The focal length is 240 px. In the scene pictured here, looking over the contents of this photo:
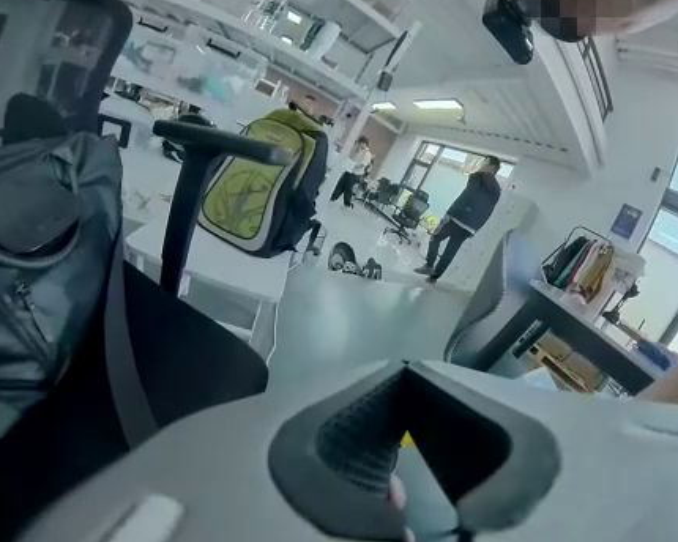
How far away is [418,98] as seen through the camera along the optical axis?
11.247 feet

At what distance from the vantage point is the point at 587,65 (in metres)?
1.18

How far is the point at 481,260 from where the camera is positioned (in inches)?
125.78

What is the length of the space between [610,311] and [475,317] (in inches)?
118.15

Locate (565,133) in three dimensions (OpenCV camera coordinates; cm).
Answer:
(247.8, -155.4, 162.2)

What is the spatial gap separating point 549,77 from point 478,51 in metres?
0.98

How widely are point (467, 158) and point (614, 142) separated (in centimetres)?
293.1

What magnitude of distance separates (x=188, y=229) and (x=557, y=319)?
0.65 m

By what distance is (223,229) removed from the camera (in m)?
0.63

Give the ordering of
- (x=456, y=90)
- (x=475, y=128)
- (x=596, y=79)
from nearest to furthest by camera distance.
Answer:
(x=596, y=79) → (x=456, y=90) → (x=475, y=128)

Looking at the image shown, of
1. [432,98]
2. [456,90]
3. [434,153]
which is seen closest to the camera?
[456,90]

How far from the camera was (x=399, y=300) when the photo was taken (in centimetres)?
176.4

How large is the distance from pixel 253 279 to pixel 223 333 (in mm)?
242

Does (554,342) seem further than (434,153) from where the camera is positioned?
No

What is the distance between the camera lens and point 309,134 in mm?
590

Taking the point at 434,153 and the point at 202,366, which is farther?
the point at 434,153

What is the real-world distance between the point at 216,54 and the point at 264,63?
230mm

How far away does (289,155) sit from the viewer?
290 millimetres

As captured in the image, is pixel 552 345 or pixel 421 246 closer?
pixel 552 345

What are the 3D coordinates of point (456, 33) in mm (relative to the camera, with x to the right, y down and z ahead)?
(1079, -2523, 1581)

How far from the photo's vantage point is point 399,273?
2.94m

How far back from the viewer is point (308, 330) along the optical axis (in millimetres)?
1131

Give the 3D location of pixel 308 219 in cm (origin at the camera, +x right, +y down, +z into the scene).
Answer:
(-9.1, -14.5, 68.8)
